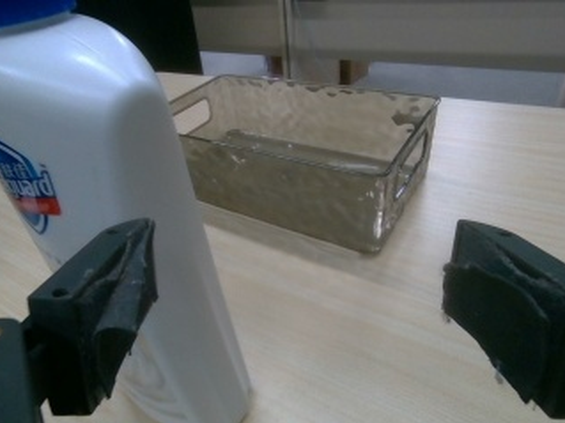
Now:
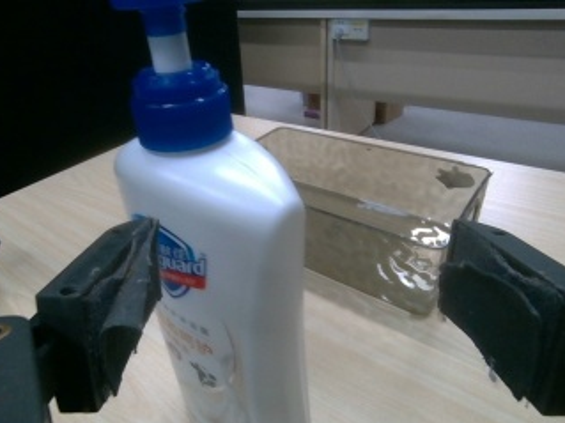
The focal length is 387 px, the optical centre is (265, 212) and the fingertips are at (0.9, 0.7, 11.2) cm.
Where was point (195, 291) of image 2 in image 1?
[53, 219]
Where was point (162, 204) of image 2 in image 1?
out of view
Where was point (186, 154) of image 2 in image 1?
[2, 33]
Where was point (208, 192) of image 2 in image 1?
[26, 76]
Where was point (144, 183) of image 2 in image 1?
out of view
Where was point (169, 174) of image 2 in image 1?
out of view
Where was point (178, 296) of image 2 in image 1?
[42, 232]
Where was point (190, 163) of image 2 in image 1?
[9, 45]
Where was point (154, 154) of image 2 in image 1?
out of view
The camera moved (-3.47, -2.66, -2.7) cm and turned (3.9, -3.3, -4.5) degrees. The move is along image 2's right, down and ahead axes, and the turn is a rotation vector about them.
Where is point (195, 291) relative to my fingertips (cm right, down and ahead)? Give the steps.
Match in image 1: (53, 219)
Lens distortion: small
With the camera's turn undone = (53, 219) rotated by (-3.9, 3.3, 4.5) degrees = (80, 229)
Shift in x = 80 - 195 = -115 px
Pixels from centre = 80 - 265 = -185 px
Depth = (focal length * move right - pixels from centre * move ahead) / shift = (387 * (-3.47) - (-185) * (-2.7)) / (-115) = (-1342.89 - 499.5) / (-115) = -1842.39 / (-115) = 16.0 cm
Right of the camera = (x - centre x) * depth / focal length = (195 - 265) * 16.0 / 387 = -2.9 cm
Down from the camera = (y - centre y) * depth / focal length = (291 - 212) * 16.0 / 387 = 3.3 cm
From the fingertips = (right, down, depth) - fingertips = (-2.9, 3.3, 16.0) - (0.9, 0.7, 11.2) = (-3.8, 2.6, 4.8) cm
Would the fingertips close on that exact spot? no
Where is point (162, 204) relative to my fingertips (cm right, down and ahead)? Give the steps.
Match in image 1: out of view, so can't triangulate
Depth ≈ 14.4 cm
Right of the camera = (x - centre x) * depth / focal length = (162 - 265) * 14.4 / 387 = -3.8 cm
Down from the camera = (y - centre y) * depth / focal length = (204 - 212) * 14.4 / 387 = -0.3 cm
From the fingertips = (right, down, depth) - fingertips = (-3.8, -0.3, 14.4) - (0.9, 0.7, 11.2) = (-4.7, -1.0, 3.2) cm
Would the fingertips close on that exact spot? no
